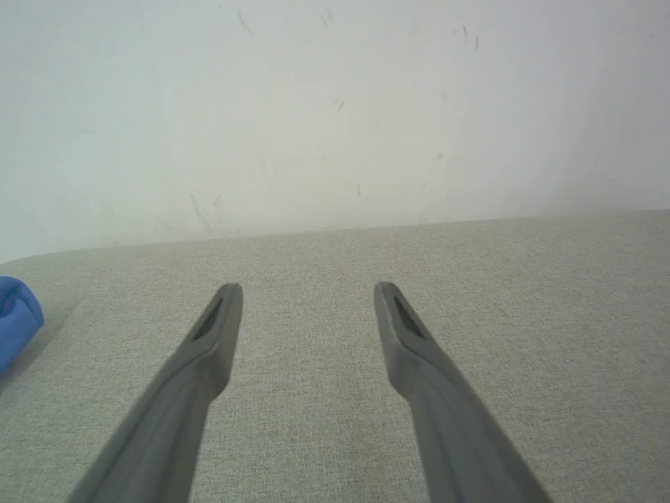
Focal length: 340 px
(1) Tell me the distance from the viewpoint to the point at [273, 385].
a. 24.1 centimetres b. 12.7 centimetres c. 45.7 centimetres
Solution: a
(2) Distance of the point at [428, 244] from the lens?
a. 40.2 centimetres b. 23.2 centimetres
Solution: a
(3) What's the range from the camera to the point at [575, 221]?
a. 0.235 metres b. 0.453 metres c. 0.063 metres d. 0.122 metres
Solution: b
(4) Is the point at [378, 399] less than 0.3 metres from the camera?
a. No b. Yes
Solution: b
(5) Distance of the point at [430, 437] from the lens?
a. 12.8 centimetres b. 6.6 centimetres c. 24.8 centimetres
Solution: b
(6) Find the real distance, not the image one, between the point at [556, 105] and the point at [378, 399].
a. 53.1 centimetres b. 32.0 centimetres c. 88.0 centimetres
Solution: a
